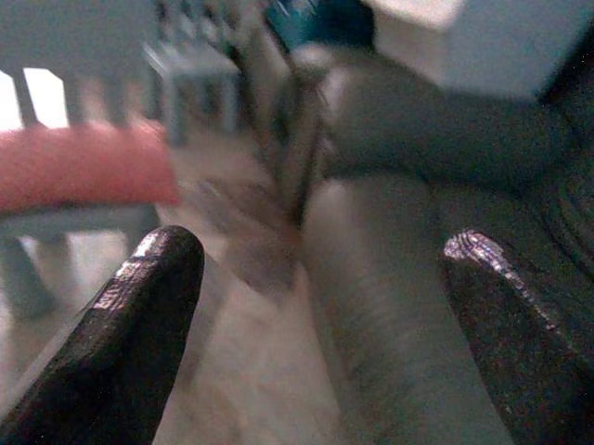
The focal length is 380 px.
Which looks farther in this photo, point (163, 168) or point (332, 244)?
point (163, 168)

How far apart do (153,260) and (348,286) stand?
1.900 feet

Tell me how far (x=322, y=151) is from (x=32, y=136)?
0.667 meters

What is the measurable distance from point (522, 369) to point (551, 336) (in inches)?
0.41

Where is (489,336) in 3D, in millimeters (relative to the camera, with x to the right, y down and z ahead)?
(40, 25, 82)

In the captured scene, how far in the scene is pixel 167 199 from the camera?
875 mm

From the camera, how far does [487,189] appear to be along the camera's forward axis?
2.989ft

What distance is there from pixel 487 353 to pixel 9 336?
1.140m

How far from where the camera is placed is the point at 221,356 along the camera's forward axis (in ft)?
3.132

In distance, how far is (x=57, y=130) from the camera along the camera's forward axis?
904mm

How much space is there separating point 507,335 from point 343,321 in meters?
0.583

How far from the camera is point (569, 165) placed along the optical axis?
882 mm

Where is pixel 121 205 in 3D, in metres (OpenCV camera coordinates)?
(-0.406, -0.036, 0.846)

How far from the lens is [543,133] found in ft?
2.983

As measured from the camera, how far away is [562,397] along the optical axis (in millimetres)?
63

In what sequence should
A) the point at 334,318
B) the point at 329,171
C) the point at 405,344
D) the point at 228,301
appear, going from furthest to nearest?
the point at 228,301, the point at 329,171, the point at 334,318, the point at 405,344

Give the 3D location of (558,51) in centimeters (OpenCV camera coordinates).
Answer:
(60.9, -40.7, 91.1)

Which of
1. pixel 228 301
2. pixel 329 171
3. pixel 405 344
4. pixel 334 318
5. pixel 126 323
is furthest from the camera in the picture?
pixel 228 301

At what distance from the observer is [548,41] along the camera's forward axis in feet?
2.872

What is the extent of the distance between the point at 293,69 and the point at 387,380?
82.3 cm

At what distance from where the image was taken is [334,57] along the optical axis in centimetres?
93.4

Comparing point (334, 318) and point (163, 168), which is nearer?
point (334, 318)

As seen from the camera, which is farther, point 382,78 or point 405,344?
point 382,78
